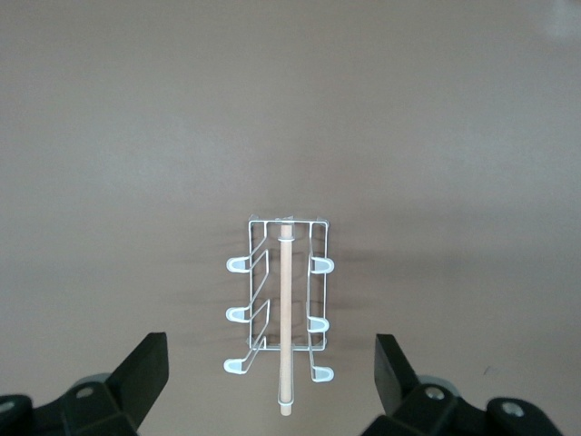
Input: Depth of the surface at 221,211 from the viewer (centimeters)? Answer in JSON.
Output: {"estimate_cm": 60.3}
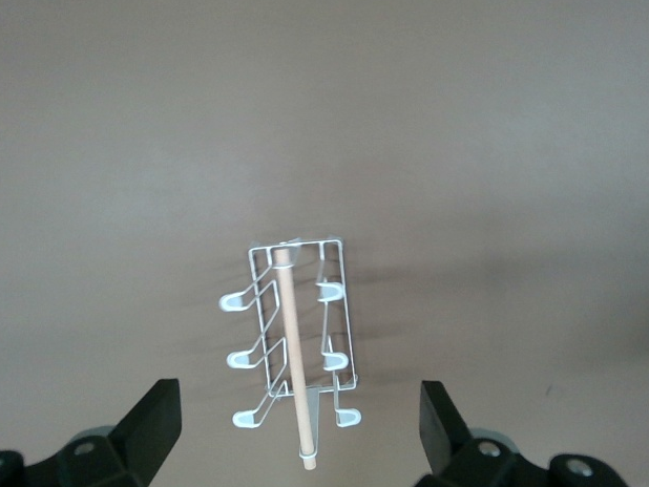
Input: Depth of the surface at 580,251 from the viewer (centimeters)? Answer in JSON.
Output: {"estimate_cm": 59.4}
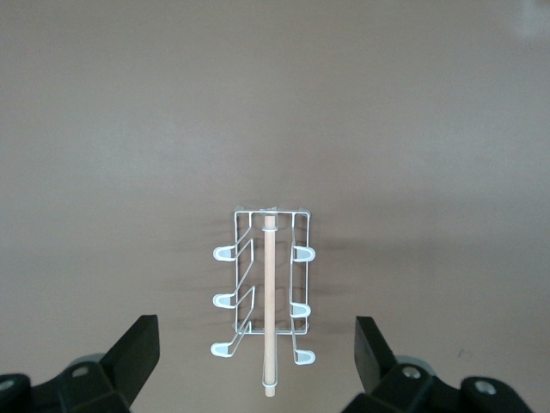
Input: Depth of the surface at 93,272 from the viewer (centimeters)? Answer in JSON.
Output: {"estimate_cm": 61.7}
